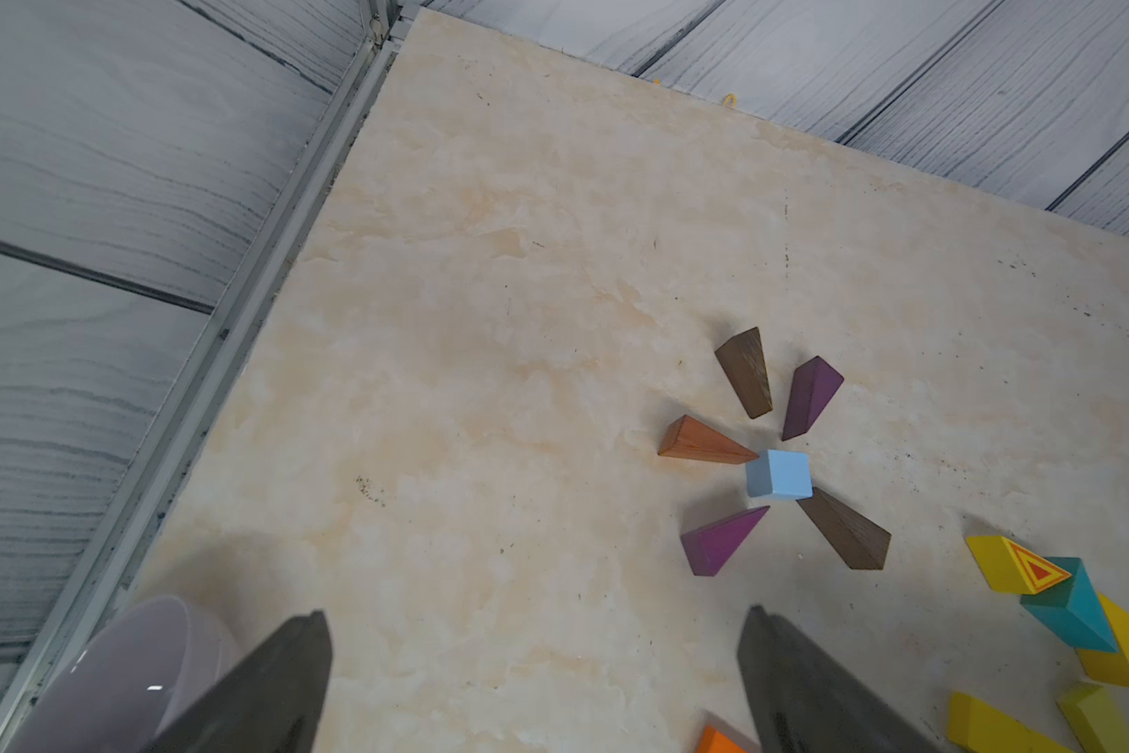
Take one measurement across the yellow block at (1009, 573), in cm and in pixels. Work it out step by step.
Actual size ≈ 3.5 cm
Opposite edges: (999, 592), (1024, 547)
Size in the image = √((1024 - 999)² + (592 - 547)²) = 51 px
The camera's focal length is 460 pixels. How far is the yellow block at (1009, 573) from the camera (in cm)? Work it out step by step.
Depth = focal length × actual size / size in the image = 460 × 3.5 / 51 = 31.6 cm
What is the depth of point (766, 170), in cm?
45.8
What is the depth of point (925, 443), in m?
0.378
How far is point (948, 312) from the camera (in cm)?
42.6
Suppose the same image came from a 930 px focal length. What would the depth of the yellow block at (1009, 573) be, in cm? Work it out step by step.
Depth = focal length × actual size / size in the image = 930 × 3.5 / 51 = 63.8 cm
